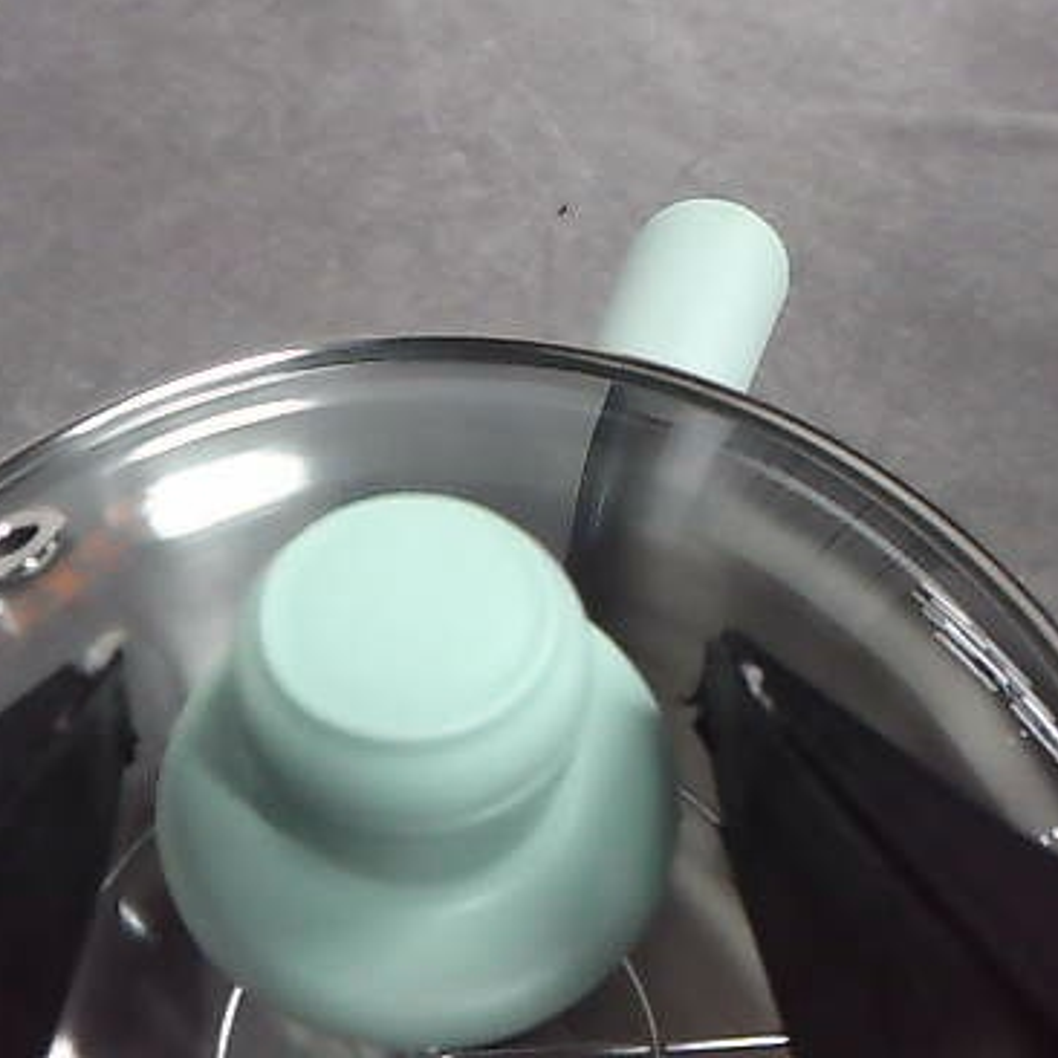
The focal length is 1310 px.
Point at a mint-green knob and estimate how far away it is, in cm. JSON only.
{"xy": [423, 802], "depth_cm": 10.4}
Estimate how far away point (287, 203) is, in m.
0.466
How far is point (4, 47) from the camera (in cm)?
54.8
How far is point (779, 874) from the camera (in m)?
0.101
